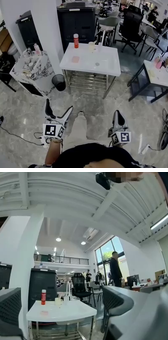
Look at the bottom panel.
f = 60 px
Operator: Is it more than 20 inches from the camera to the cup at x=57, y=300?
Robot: Yep.
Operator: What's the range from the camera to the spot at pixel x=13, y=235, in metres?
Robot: 1.023
